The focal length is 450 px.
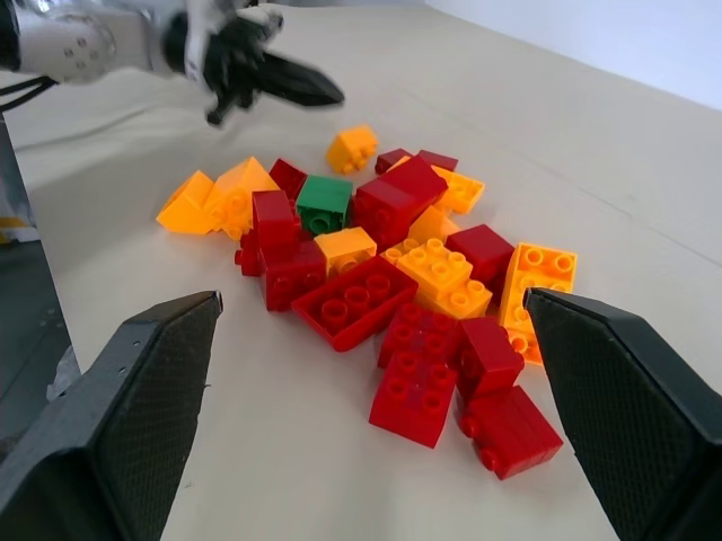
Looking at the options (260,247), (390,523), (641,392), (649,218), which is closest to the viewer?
(641,392)

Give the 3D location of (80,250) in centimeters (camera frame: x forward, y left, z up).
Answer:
(26.8, 16.5, 1.1)

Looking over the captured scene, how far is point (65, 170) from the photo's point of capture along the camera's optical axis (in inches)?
12.95

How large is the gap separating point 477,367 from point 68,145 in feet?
1.16

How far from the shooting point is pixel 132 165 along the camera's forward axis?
0.34 m

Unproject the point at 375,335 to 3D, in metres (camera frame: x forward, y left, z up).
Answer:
(0.239, -0.011, -0.035)

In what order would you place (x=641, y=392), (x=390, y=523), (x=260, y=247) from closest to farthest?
(x=641, y=392)
(x=390, y=523)
(x=260, y=247)

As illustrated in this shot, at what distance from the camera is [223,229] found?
0.961 feet

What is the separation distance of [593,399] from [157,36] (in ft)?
1.20

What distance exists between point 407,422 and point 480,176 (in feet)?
0.83

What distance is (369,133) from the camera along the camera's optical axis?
35.8 centimetres

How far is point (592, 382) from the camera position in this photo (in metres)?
0.08

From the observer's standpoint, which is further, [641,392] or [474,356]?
[474,356]

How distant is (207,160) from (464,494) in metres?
0.29

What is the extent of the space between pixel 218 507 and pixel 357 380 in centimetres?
8.1

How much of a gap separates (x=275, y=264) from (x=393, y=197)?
0.268 feet

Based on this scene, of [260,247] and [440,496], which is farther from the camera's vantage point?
[260,247]

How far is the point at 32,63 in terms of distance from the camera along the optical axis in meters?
0.29

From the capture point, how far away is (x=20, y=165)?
0.33 metres

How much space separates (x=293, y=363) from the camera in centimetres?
22.1

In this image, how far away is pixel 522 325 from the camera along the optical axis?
23.1cm

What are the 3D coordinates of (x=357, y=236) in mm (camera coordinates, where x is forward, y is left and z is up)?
(256, -2, 19)

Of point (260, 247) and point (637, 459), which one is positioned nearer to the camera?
point (637, 459)
